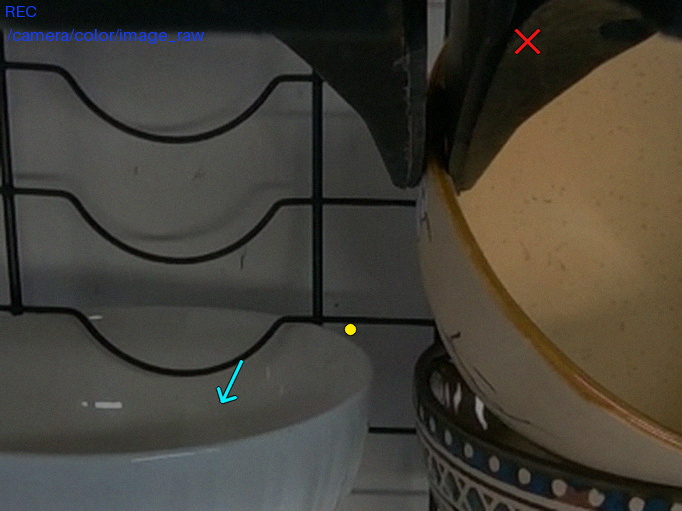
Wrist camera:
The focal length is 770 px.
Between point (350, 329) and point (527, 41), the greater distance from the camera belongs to point (350, 329).
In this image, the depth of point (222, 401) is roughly 0.223 m.
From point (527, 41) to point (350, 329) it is 0.181 m.
